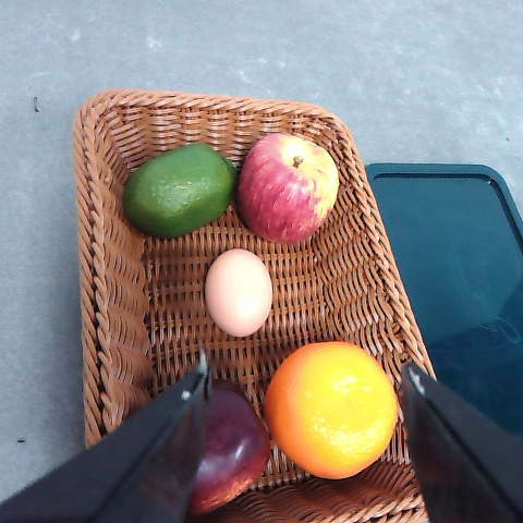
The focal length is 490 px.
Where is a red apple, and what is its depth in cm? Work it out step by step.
Position in the image: (288, 186)
Endpoints: (262, 236), (310, 140)
Size in the image = sqrt((310 - 262)**2 + (236 - 140)**2) = 107 px
True size ~ 7.7 cm
Distance from the camera = focal length * true size / size in the image = 490 * 7.7 / 107 = 35.3 cm
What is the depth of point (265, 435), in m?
0.27
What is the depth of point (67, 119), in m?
0.39
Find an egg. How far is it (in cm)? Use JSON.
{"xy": [239, 293], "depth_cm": 31.3}
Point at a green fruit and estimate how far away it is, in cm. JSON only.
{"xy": [181, 190], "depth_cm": 31.9}
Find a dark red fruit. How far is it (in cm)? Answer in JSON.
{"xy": [228, 448], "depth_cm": 24.8}
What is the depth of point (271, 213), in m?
0.34
